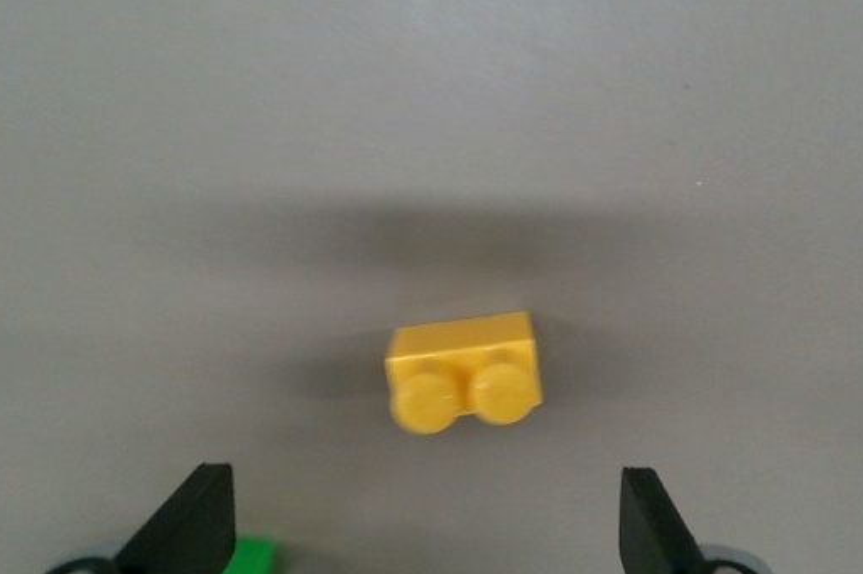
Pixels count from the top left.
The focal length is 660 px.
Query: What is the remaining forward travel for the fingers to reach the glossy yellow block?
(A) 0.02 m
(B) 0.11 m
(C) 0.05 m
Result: (B) 0.11 m
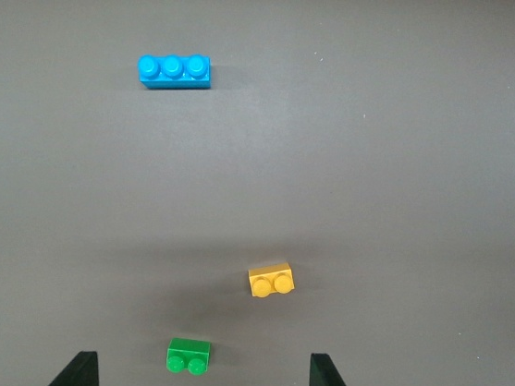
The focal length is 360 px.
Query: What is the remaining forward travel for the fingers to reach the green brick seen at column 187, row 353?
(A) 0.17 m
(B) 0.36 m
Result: (B) 0.36 m
